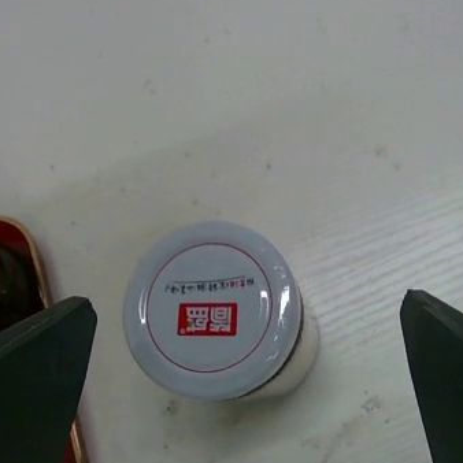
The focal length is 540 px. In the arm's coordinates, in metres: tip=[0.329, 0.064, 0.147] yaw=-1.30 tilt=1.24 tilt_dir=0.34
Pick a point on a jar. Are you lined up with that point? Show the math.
Jar: at (221, 328)
Where the gripper would land if lowered straight down: (268, 327)
Offset right in the picture ≈ -0.016 m
Offset up in the picture ≈ 0.000 m
Picture right, in the arm's axes = (cos(yaw), sin(yaw)) = (cos(-1.30), sin(-1.30)) = (0.267, -0.964)
Picture up, in the arm's axes = (-sin(yaw), cos(yaw)) = (0.964, 0.267)
Move = offset right × picture right + offset up × picture up = -0.016 × (0.267, -0.964) + 0.000 × (0.964, 0.267) = (-0.004, 0.015) m
Target = tip + move = (0.329, 0.064) + (-0.004, 0.015) = (0.325, 0.079) m
Length of the move = √((-0.004)² + 0.015²) = 0.016 m
Lined up (within 0.02 m)? 0.016 < 0.02, so yes
